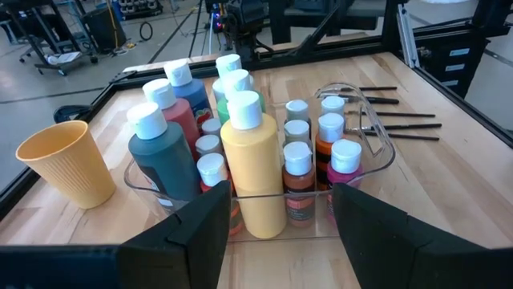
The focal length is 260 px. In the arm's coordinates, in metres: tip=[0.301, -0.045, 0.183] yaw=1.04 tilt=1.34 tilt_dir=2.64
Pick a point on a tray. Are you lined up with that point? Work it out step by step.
Tray: at (276, 233)
Going straight down, the gripper lands: below the picture
Gap right in the picture ≈ -0.009 m
Gap up in the picture ≈ 0.104 m
Picture right, in the arm's axes = (cos(yaw), sin(yaw)) = (cos(1.04), sin(1.04)) = (0.506, 0.862)
Picture up, in the arm's axes = (-sin(yaw), cos(yaw)) = (-0.862, 0.506)
Move = gap right × picture right + gap up × picture up = -0.009 × (0.506, 0.862) + 0.104 × (-0.862, 0.506) = (-0.094, 0.045) m
Goal = tip + move = (0.301, -0.045) + (-0.094, 0.045) = (0.207, 0.000) m
Distance to move = √((-0.094)² + 0.045²) = 0.104 m
Lined up (within 0.02 m)? 0.104 ≥ 0.02, so no
